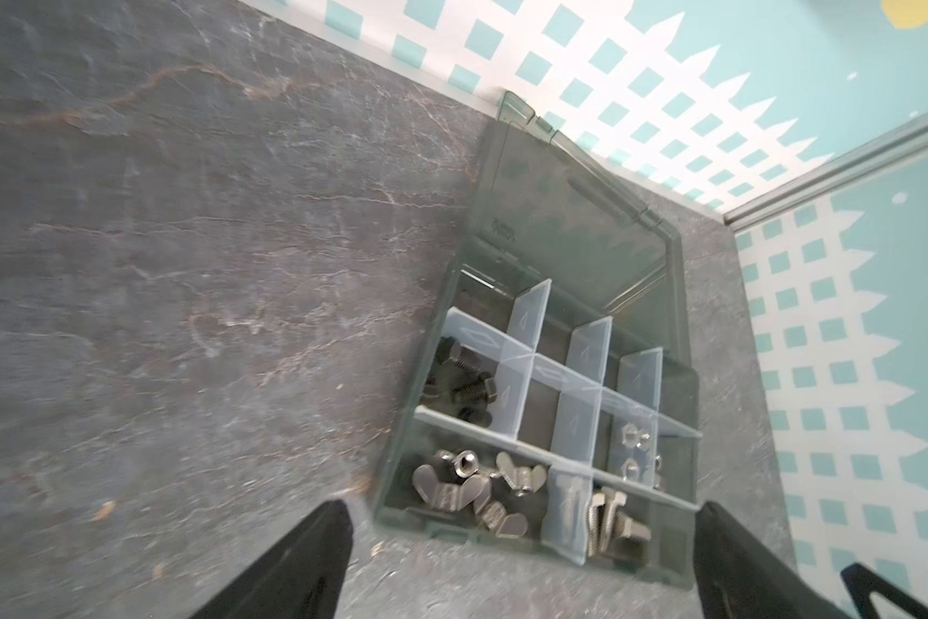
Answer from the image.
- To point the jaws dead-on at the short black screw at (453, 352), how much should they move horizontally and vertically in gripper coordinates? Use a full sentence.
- The in-plane displacement from the gripper axis to the short black screw at (453, 352) amounts to 4.7 cm left and 6.6 cm down.
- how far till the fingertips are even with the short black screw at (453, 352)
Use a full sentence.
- The along-axis distance from the fingertips to the short black screw at (453, 352) works out to 18.6 cm.
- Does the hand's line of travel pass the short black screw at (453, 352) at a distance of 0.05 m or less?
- no
